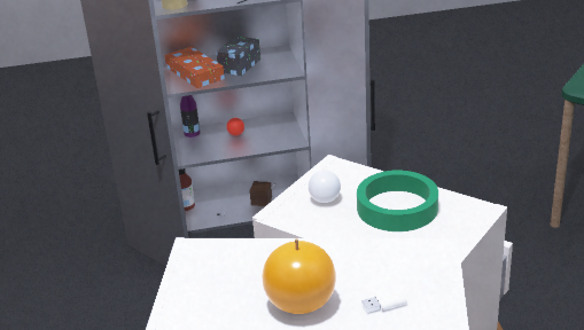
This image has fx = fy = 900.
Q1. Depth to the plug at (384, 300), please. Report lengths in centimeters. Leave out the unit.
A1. 72.8

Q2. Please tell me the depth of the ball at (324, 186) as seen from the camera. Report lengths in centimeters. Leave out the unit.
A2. 106.0

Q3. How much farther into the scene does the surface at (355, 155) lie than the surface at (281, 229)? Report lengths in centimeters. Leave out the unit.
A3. 148.4

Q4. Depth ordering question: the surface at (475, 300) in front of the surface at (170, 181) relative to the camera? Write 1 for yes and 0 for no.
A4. 1

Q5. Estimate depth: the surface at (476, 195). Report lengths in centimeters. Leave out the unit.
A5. 290.2

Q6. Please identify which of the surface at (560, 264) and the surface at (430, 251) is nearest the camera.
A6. surface at (430, 251)

